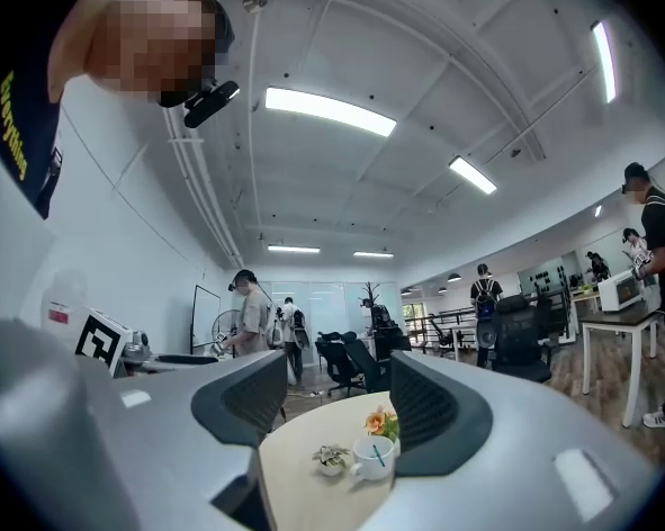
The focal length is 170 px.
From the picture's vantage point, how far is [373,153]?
2479 mm

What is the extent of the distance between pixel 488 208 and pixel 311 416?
4.712 m

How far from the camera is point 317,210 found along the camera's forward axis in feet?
12.957

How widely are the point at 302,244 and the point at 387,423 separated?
4.945 meters

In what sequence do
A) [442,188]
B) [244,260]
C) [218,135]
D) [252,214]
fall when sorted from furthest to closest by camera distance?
[244,260]
[252,214]
[442,188]
[218,135]

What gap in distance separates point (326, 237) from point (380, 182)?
2208 millimetres

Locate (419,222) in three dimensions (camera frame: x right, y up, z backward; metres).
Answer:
(2.486, 1.263, -4.516)

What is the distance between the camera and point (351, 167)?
9.194 ft

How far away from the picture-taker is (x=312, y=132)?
7.015ft

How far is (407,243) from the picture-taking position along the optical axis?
5.426 meters

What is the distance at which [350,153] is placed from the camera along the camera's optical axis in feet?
8.314

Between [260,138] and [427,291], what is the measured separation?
6.108m

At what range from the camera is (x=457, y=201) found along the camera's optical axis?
11.659ft

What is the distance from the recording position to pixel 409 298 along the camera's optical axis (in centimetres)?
561.0

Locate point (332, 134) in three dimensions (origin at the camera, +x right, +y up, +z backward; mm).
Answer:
(-15, 1953, -2193)

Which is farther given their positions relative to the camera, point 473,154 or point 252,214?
point 252,214

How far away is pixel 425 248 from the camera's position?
472.5cm

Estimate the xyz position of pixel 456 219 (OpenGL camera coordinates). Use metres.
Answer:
(3.190, 1.203, -3.751)

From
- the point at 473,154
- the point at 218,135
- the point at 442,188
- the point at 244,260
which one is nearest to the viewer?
the point at 218,135

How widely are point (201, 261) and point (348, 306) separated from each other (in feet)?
12.706

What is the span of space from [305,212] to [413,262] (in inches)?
144.56

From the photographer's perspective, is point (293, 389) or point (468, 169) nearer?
point (468, 169)

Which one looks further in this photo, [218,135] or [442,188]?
[442,188]
